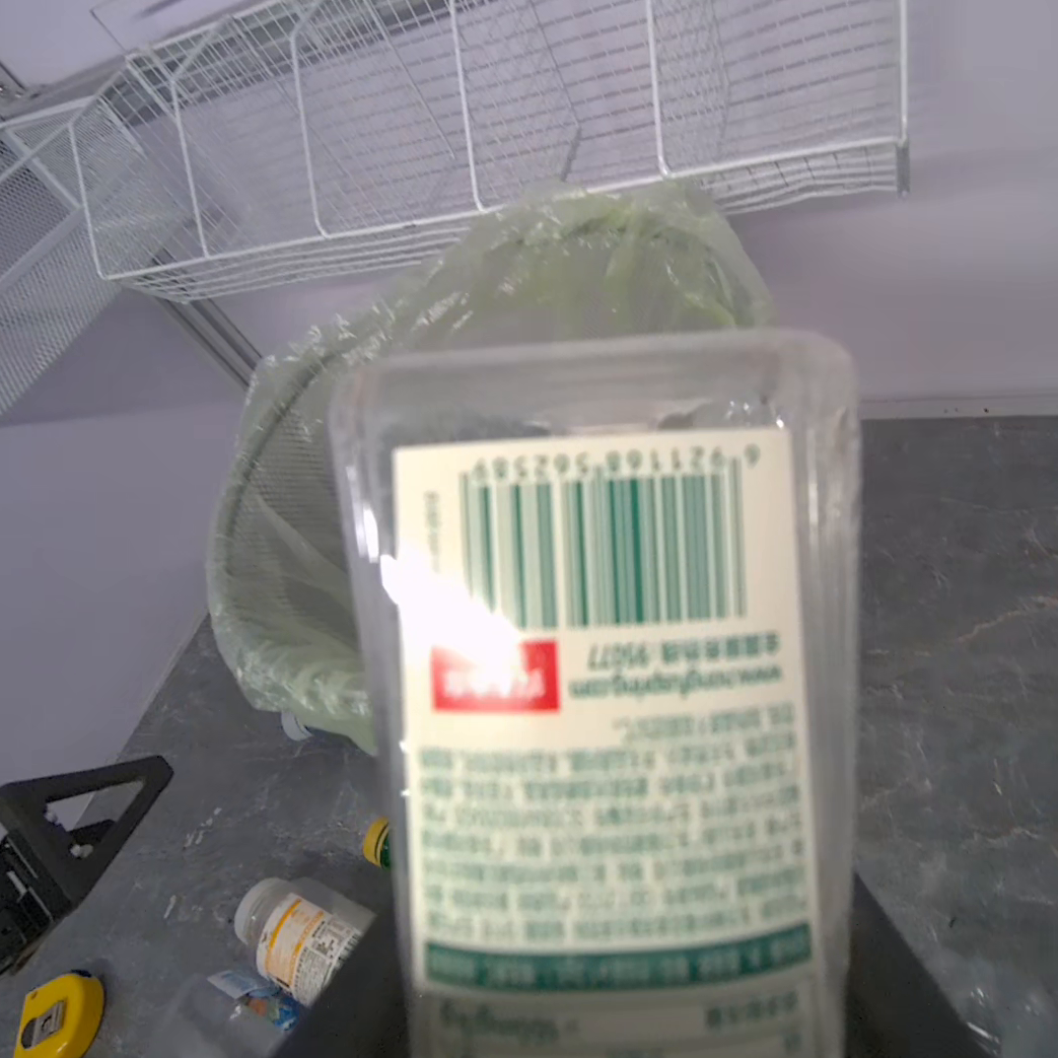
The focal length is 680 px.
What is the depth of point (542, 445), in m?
0.058
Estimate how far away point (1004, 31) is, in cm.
40.3
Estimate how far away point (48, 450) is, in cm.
66.0
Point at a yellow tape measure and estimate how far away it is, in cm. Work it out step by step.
Pixel: (59, 1020)
Edge pixels: (20, 1024), (94, 1039)
Span in pixels = sqrt((94 - 20)**2 + (1039 - 1024)**2) = 76 px
True span ~ 5.7 cm
Distance from the camera = focal length * true span / span in pixels = 680 * 5.7 / 76 = 51.0 cm
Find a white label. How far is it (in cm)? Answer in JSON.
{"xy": [602, 678], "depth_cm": 5.8}
